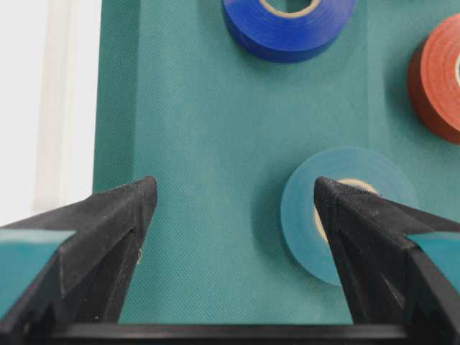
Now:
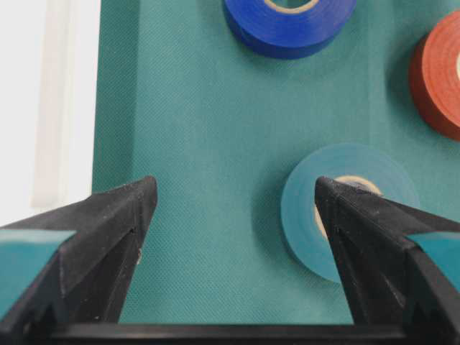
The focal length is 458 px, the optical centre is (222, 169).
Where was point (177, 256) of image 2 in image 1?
[177, 258]
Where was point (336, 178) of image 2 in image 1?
[336, 179]
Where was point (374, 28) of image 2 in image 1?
[373, 32]
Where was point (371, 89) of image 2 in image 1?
[371, 93]
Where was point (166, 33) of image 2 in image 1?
[166, 37]
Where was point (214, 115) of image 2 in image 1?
[214, 118]
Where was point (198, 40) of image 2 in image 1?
[198, 44]
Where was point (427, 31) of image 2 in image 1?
[426, 36]
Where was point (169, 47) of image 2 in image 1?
[169, 51]
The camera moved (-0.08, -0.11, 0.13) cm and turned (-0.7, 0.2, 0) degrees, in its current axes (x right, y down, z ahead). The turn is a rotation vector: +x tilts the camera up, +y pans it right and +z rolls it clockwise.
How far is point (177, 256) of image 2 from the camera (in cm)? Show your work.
In image 1: (177, 258)
Lens distortion: small
Without the rotation = (177, 258) rotated by (0.7, -0.2, 0) degrees = (175, 252)
Disparity in y = 252 − 256 = -4 px, too small to triangulate
Estimated depth ≈ 23.8 cm
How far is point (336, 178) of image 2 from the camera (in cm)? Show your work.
In image 1: (336, 179)
Lens distortion: small
Without the rotation = (336, 179) rotated by (0.7, -0.2, 0) degrees = (334, 173)
Disparity in y = 173 − 178 = -5 px, too small to triangulate
Estimated depth ≈ 23.1 cm
